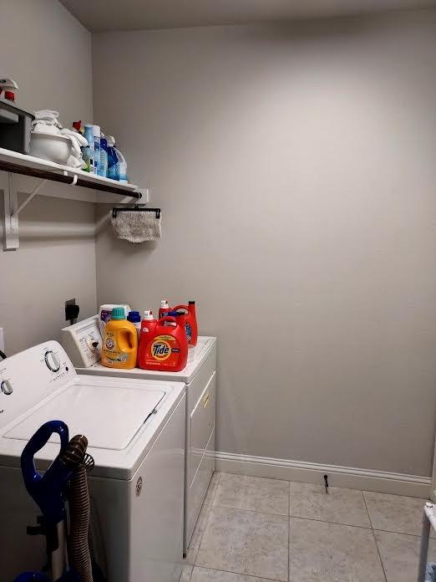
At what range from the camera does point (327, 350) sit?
2443 millimetres

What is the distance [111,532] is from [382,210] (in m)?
1.95

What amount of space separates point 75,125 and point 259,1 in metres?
1.06

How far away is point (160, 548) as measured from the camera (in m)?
1.50

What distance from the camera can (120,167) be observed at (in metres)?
2.29

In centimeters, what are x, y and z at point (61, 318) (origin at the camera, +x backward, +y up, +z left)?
(-218, -14, 79)

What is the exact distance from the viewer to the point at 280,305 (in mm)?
2455

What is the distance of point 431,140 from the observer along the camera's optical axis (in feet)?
7.25

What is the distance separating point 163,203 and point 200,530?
5.72 feet

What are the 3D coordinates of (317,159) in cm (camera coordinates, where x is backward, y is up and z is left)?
(-233, 71, -54)

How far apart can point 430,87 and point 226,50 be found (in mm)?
1074

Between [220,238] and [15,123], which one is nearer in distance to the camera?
[15,123]

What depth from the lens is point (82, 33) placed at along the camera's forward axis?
232cm

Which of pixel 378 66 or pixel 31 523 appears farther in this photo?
pixel 378 66

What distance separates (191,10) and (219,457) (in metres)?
2.47

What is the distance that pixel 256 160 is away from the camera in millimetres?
2379

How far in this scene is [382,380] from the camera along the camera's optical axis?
2.41 metres

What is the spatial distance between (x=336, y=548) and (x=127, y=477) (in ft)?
4.52

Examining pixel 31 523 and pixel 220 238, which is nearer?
pixel 31 523

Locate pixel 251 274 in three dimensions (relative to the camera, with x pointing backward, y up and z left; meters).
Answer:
(-2.46, 0.09, -0.19)

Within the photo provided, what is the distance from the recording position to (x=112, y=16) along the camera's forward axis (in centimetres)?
222
